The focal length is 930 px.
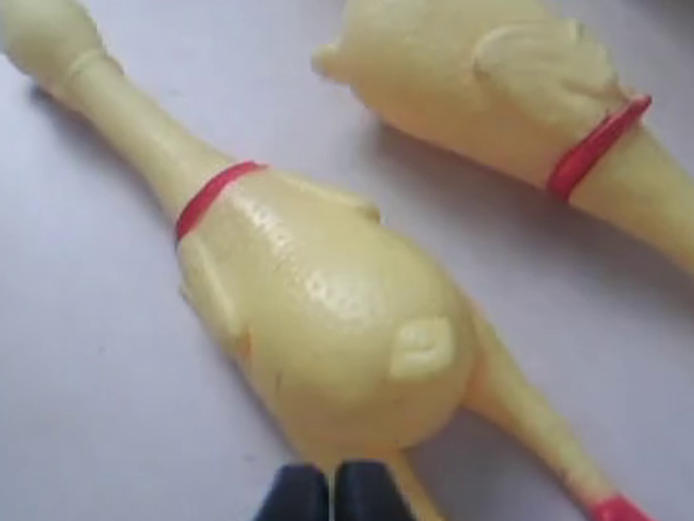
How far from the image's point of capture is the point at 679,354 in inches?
15.04

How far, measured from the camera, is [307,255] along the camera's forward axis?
1.082 ft

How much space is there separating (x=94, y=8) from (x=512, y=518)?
307mm

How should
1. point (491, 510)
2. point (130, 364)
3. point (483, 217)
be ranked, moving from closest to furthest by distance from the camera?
point (491, 510), point (130, 364), point (483, 217)

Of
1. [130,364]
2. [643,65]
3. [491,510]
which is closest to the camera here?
[491,510]

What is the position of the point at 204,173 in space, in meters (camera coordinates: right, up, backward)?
(-0.056, 0.034, -0.365)

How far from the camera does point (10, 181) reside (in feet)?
1.373

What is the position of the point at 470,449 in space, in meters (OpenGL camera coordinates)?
(0.048, -0.074, -0.365)

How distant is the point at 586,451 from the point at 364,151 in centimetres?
16.3

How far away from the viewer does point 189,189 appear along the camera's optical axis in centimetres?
36.6

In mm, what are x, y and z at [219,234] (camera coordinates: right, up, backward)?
(-48, 10, -348)

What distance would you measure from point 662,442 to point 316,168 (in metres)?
0.185

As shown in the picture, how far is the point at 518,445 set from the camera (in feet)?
1.200

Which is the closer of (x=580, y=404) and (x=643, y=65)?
(x=580, y=404)

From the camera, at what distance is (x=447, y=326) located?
1.019 feet

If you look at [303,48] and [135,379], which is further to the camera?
[303,48]

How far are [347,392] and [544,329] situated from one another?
0.373 feet

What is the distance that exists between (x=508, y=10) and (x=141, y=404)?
0.209 meters

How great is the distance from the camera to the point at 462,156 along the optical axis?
0.423m

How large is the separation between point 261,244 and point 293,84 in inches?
5.04

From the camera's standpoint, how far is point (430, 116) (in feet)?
1.232

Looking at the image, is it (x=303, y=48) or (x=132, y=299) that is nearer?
(x=132, y=299)

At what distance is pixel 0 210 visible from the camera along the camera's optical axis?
412 millimetres
